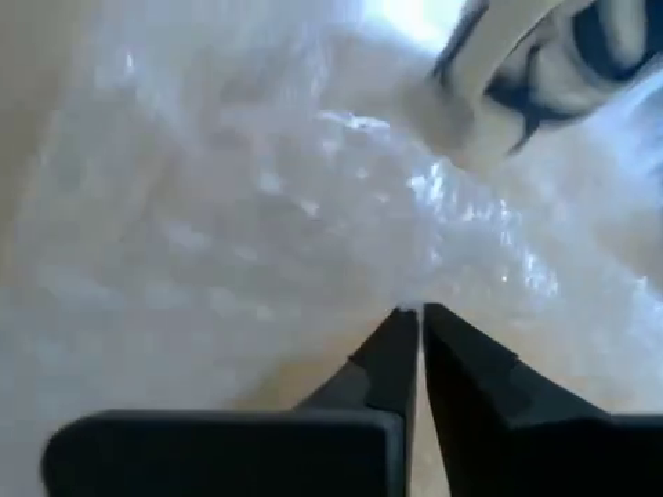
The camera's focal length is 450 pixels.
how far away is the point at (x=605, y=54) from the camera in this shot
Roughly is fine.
0.17 meters

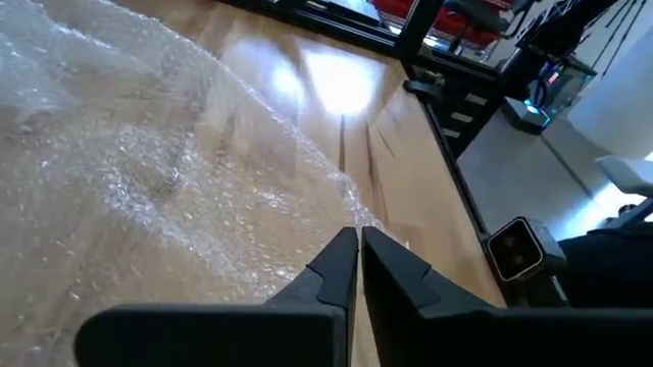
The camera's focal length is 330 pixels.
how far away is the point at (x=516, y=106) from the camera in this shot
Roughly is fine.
2.75 meters

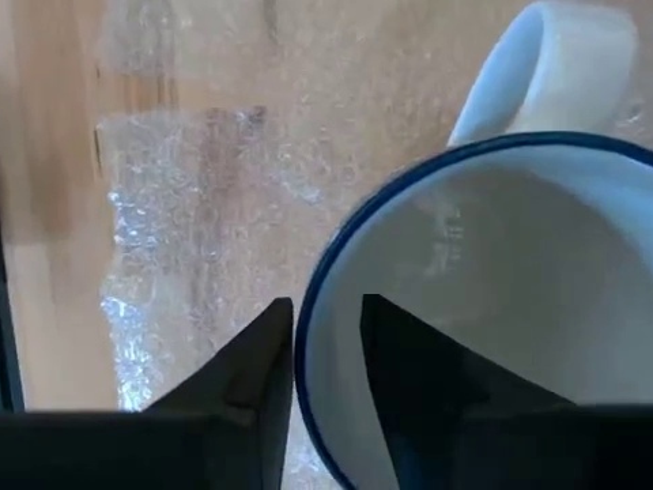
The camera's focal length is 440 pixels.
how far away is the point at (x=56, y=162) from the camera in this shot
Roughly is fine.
0.19 meters

